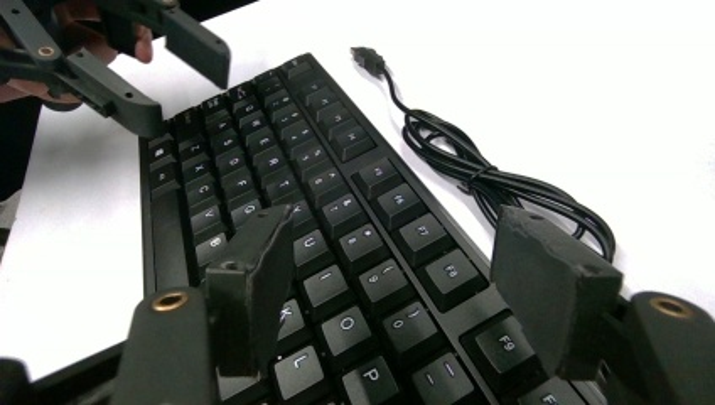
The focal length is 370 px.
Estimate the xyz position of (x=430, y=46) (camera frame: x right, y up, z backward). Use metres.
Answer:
(0.053, 0.111, -0.258)

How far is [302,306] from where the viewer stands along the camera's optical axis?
0.441 feet

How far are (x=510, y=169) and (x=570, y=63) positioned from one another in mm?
94

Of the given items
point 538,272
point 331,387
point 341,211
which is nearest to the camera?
point 538,272

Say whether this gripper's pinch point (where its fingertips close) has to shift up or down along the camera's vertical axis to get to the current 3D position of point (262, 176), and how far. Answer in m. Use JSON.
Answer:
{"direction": "up", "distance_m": 0.022}

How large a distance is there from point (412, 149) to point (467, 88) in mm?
65

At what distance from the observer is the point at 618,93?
0.191 m

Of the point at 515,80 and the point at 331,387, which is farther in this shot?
the point at 515,80

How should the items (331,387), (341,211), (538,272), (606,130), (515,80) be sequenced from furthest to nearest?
(515,80) > (606,130) > (341,211) > (331,387) > (538,272)

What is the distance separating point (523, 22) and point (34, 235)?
0.344 metres

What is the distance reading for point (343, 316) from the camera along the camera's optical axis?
0.407ft

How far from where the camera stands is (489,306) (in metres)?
0.117

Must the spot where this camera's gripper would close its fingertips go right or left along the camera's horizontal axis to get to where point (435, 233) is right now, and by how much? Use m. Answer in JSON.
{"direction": "right", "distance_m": 0.020}

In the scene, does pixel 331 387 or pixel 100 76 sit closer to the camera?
pixel 331 387

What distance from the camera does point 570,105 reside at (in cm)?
19.2

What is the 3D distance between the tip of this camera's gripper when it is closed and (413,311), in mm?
29

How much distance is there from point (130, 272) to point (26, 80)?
4.72 inches

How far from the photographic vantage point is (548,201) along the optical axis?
14.7 cm

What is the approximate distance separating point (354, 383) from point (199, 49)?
20.5 centimetres

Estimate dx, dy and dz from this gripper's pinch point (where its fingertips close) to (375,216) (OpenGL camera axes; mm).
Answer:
(-1, 3, -38)

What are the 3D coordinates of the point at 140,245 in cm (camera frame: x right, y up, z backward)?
(-11.5, -2.2, -19.5)

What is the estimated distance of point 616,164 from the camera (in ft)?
0.535

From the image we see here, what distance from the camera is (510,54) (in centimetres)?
23.2

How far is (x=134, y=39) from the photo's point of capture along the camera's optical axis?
222mm

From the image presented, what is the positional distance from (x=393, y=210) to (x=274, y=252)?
75mm

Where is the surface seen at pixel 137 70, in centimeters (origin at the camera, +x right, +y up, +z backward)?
(-20.5, 12.5, -34.0)

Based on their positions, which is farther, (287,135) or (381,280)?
(287,135)
